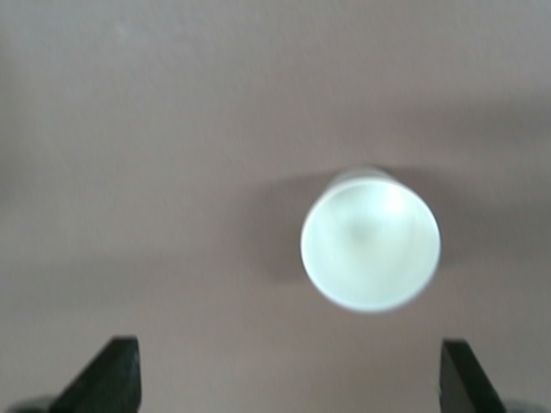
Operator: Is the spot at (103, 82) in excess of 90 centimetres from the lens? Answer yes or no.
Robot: No
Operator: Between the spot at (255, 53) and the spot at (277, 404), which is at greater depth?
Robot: The spot at (277, 404)
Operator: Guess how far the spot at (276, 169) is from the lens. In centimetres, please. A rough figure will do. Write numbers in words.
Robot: Thirty-six centimetres
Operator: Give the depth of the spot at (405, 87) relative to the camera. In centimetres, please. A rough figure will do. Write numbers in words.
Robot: Thirty-four centimetres
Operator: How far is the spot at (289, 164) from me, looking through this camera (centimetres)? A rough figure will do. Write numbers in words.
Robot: Thirty-six centimetres
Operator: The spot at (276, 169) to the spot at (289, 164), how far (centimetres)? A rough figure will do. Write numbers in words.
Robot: One centimetre
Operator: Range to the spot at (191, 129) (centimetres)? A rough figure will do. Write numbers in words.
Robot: Thirty-six centimetres
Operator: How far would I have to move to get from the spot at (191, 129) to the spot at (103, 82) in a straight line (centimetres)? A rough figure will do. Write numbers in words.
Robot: Seven centimetres
